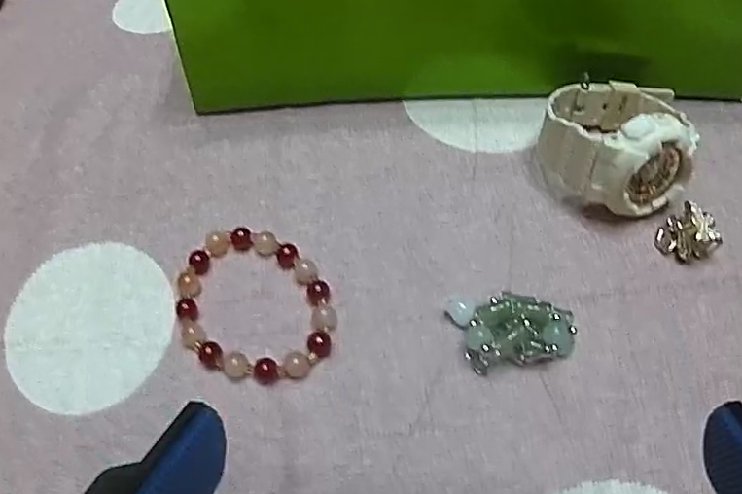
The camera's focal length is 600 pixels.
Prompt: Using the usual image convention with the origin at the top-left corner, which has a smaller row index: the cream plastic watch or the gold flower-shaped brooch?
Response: the cream plastic watch

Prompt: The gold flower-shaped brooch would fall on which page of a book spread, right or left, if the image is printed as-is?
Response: right

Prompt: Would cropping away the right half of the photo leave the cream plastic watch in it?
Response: no

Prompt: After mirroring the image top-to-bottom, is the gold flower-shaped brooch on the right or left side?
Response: right

